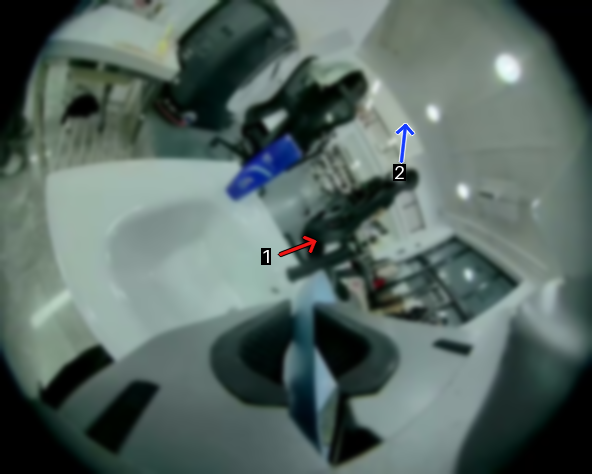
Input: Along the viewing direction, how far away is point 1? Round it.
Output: Looking through the camera, point 1 is about 0.9 m away.
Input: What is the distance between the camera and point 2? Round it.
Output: Looking through the camera, point 2 is about 3.7 m away.
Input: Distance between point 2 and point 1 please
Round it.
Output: A straight line from point 2 to point 1 would be 6.5 m long.
